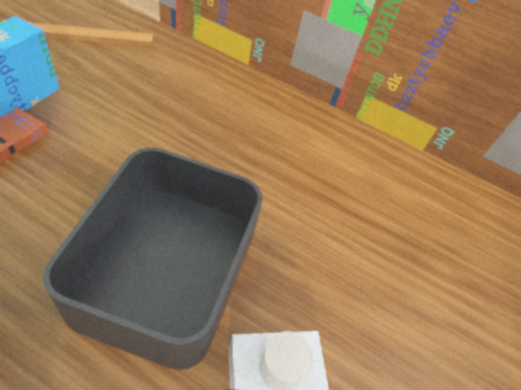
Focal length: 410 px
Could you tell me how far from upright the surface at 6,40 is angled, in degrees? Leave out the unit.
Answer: 89
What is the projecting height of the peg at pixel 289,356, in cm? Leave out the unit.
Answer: 1.9
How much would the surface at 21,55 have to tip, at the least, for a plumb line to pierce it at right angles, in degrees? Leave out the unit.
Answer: 90
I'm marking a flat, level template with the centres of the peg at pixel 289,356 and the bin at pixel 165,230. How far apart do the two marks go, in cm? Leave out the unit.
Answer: 9.5
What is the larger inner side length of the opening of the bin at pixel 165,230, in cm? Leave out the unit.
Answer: 10.8
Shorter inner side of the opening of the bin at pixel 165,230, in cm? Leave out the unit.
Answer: 8.5
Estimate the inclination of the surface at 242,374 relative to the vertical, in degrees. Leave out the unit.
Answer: 90
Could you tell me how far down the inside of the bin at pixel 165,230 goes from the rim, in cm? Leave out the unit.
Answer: 4.1
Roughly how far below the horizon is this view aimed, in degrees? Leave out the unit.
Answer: 51
